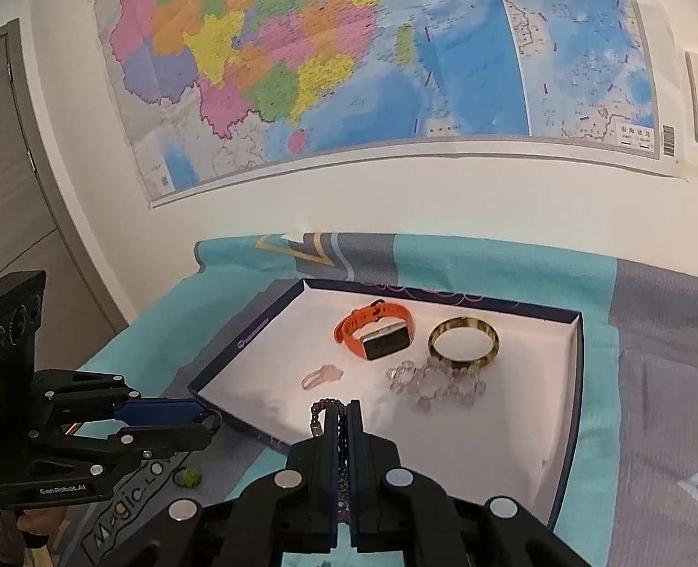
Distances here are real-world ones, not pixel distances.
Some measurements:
Question: What is the direct line distance between the spot at [125, 548] and the spot at [411, 476]?
Answer: around 7.1 centimetres

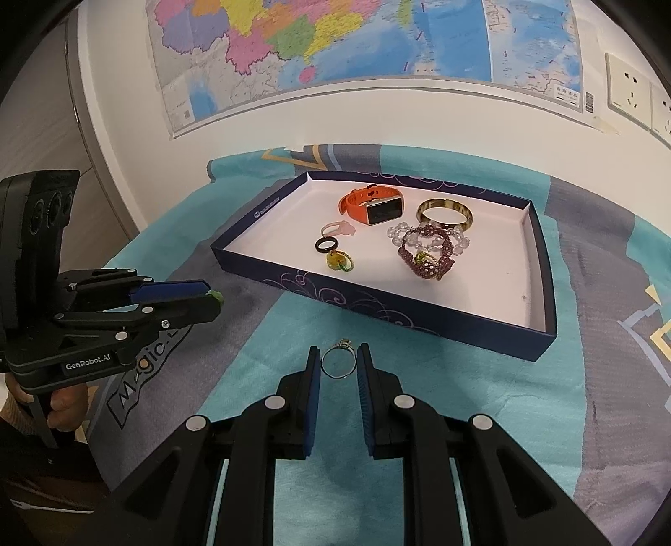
Question: What is the direct line distance between the spot at [177, 192] and the spot at [202, 250]?
Answer: around 65.2 centimetres

